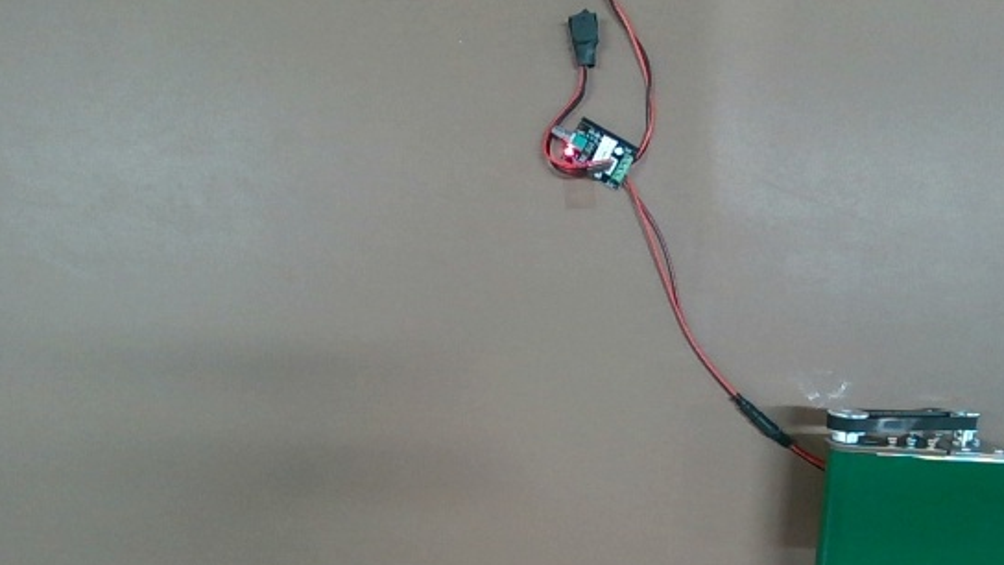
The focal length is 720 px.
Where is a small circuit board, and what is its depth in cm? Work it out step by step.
Pixel: (591, 144)
Edge pixels: (568, 135), (627, 169)
Apparent size = √((627 - 568)² + (169 - 135)²) = 68 px
Physical size ≈ 5.1 cm
Distance = focal length × physical size / apparent size = 720 × 5.1 / 68 = 54.0 cm
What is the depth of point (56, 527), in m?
0.586
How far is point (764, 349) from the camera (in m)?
0.566
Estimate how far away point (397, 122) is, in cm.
54.3
